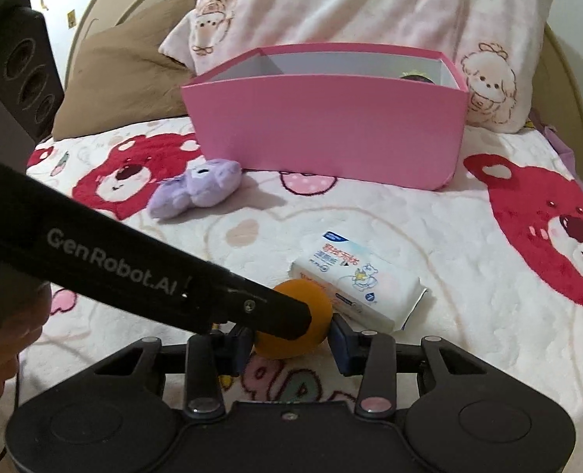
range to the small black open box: small black open box not found
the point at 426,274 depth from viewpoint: 19.9 centimetres
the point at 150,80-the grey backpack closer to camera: not in this picture
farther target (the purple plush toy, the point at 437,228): the purple plush toy
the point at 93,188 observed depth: 37.5 centimetres
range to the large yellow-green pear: not in frame
